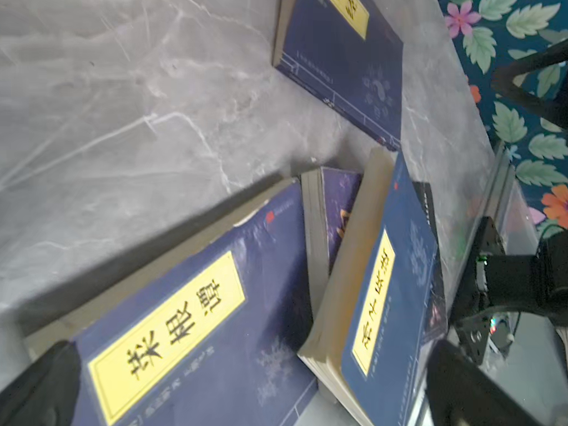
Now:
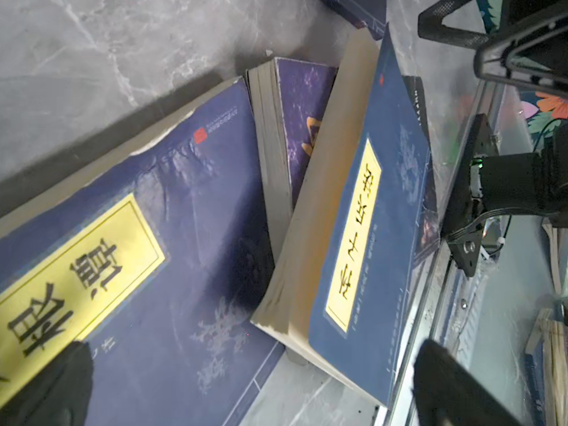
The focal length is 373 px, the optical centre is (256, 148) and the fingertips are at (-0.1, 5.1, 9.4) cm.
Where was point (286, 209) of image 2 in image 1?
[324, 276]
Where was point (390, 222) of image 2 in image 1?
[402, 297]
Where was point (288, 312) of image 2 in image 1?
[326, 347]
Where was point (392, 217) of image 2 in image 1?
[404, 294]
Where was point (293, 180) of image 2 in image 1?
[330, 255]
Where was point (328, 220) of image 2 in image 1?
[355, 285]
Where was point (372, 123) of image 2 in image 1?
[388, 216]
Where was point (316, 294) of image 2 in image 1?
[345, 338]
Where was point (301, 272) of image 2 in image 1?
[335, 320]
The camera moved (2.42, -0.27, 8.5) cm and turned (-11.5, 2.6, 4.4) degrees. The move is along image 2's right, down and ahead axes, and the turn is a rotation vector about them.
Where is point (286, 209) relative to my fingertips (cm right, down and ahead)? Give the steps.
Same point in image 1: (324, 276)
Lens distortion: small
Without the rotation = (324, 276) rotated by (11.5, -2.6, -4.4) degrees = (310, 192)
Parallax in x = 310 − 286 = 24 px
Pixels from centre = 310 − 256 = 54 px
Depth = (focal length × move right − pixels from centre × move ahead) / parallax = (373 × 2.42 − 54 × 8.5) / 24 = (902.66 − 459) / 24 = 443.66 / 24 = 18.5 cm
Right of the camera ≈ 1.5 cm
Down from the camera ≈ 2.8 cm
Offset = (right, down, depth) − fingertips = (1.5, 2.8, 18.5) − (-0.1, 5.1, 9.4) = (1.6, -2.3, 9.1) cm
Between the fingers? no
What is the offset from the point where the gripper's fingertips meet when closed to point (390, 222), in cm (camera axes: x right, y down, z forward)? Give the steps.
Same point in image 1: (402, 297)
Lens distortion: small, but non-square pixels can throw off triangulation
Depth ≈ 23.2 cm
Right of the camera ≈ 8.4 cm
Down from the camera ≈ 4.3 cm
Offset = (right, down, depth) − fingertips = (8.4, 4.3, 23.2) − (-0.1, 5.1, 9.4) = (8.5, -0.8, 13.8) cm
Between the fingers? no
